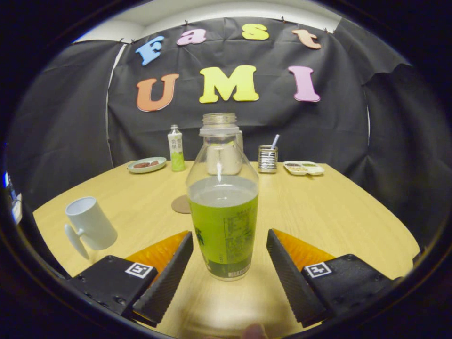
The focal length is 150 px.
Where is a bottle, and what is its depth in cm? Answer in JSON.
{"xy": [221, 181], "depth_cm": 10.8}
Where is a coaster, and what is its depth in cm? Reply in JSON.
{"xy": [180, 205], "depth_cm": 31.9}
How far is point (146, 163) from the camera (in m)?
0.634
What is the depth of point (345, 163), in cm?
68.8
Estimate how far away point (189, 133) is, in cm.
76.4
